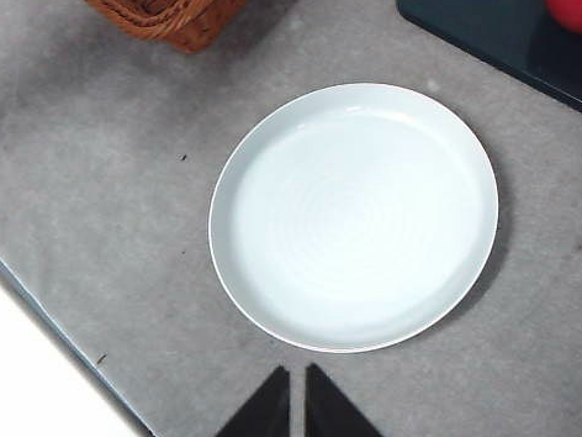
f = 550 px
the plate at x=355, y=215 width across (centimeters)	19
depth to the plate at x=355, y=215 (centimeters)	37
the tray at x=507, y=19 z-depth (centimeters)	39
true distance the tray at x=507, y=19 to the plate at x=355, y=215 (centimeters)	17
